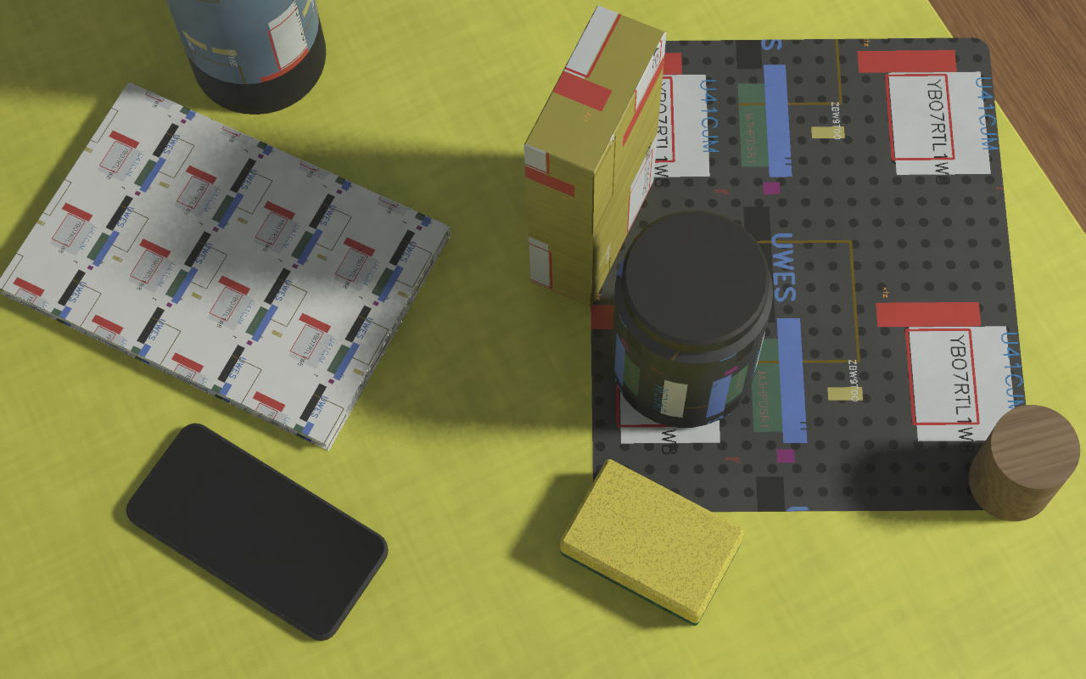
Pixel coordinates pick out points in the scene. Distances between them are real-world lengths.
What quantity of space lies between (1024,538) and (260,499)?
1.477 ft

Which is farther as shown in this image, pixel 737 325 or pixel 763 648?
pixel 763 648

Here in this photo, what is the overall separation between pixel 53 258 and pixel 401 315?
0.22 m

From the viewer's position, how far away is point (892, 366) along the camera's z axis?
1152 millimetres

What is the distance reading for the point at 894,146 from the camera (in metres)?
1.21

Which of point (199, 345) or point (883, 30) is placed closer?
point (199, 345)

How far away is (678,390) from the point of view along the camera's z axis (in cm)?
107.4

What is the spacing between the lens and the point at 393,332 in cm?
116.4

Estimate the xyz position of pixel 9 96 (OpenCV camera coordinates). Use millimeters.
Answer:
(-347, -158, 1230)

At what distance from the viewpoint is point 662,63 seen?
3.467ft

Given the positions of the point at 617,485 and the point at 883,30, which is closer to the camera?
the point at 617,485

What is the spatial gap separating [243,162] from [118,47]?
0.13m

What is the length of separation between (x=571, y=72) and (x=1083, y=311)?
1.214 feet

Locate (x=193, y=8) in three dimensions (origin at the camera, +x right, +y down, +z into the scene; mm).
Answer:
(-205, -194, 1110)

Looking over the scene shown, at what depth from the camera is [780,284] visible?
117.3cm

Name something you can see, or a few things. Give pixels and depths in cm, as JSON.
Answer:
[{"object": "phone", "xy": [258, 531], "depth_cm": 111.1}, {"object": "cylinder", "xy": [1024, 462], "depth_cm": 106.0}]

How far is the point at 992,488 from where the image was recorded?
3.562 ft

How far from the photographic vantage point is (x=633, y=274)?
1.03 meters
